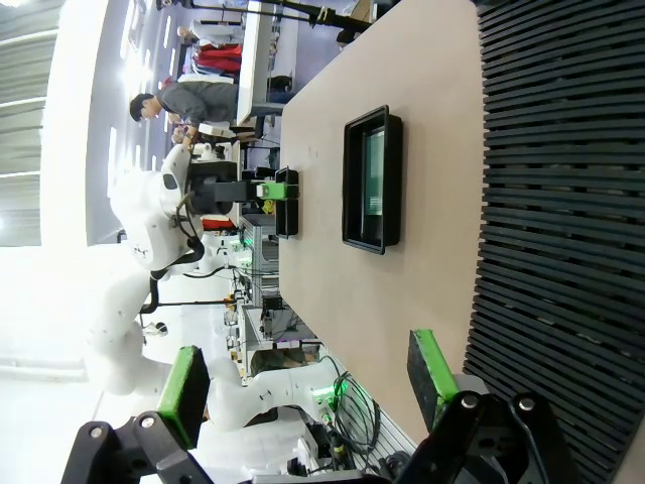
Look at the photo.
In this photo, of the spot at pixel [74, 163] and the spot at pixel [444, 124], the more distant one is the spot at pixel [74, 163].
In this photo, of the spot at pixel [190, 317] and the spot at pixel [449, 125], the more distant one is the spot at pixel [190, 317].
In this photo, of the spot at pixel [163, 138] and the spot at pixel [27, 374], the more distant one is the spot at pixel [163, 138].
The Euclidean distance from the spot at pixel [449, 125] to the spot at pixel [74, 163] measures 4.6 m.
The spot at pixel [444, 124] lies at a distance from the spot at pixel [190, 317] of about 2.9 m.
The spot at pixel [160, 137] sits 6.9 m from the camera.
